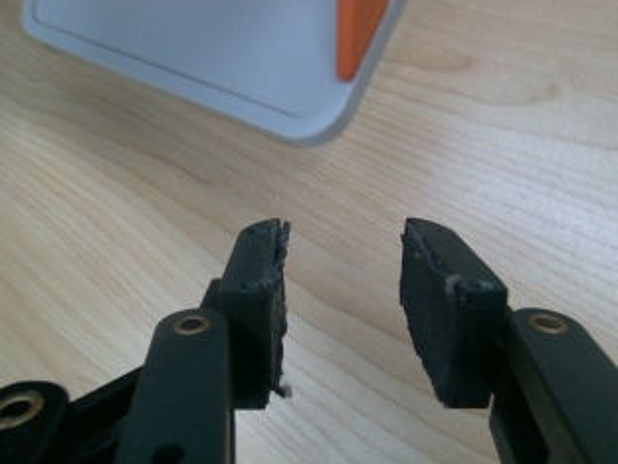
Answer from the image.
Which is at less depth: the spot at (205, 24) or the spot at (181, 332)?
The spot at (181, 332)

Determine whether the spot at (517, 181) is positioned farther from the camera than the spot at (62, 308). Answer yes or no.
No

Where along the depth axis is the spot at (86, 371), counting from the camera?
232 mm

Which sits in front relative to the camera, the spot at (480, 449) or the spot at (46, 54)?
The spot at (480, 449)

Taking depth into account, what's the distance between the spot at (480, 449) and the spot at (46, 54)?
326 mm

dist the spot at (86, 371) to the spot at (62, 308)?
40 mm

